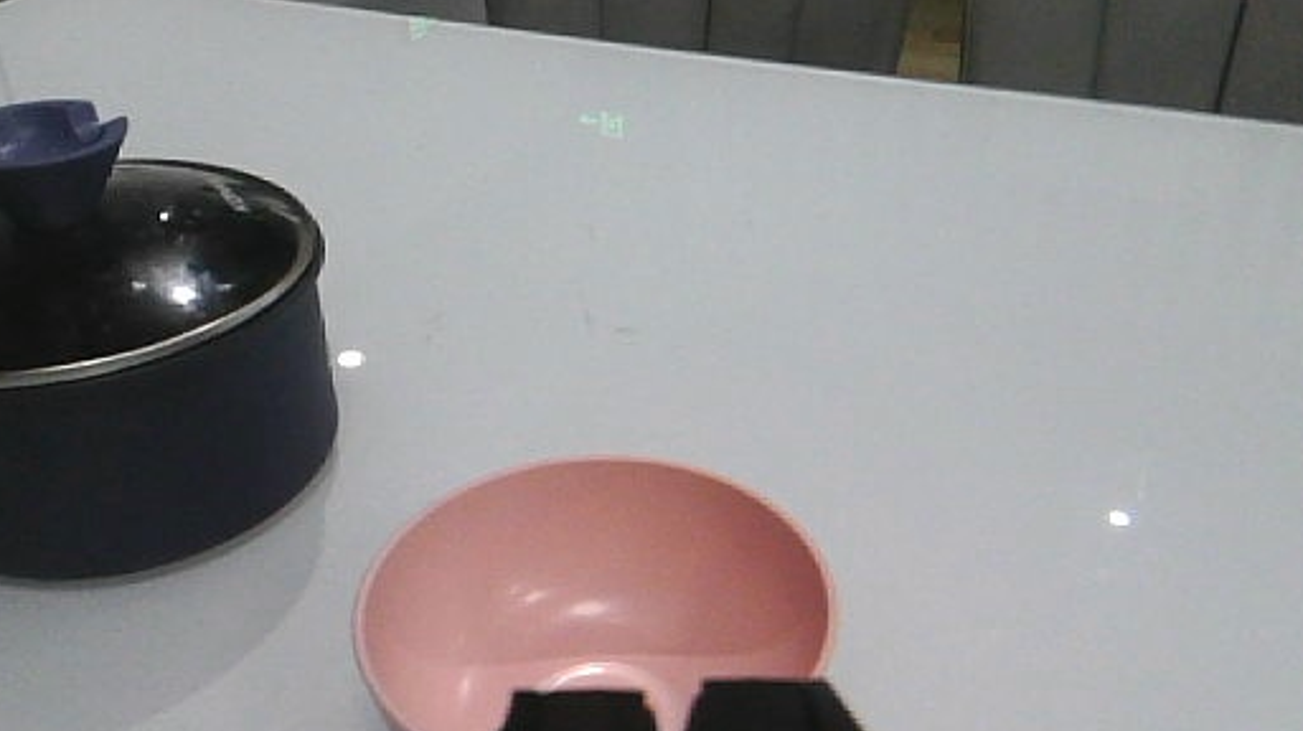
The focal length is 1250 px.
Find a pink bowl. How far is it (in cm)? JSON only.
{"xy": [631, 574], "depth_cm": 40.9}
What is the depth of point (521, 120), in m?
0.816
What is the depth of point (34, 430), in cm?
39.5
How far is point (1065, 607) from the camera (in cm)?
43.3
